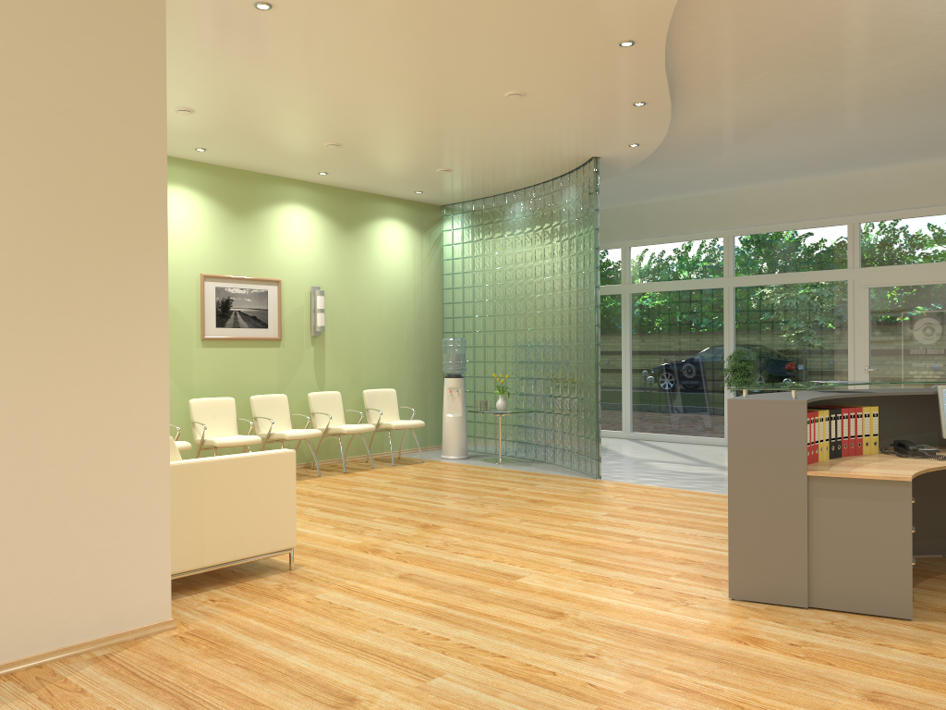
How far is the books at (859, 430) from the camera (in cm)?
499.1
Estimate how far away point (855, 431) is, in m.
4.94
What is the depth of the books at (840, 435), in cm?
490.6
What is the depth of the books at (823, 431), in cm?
480.7
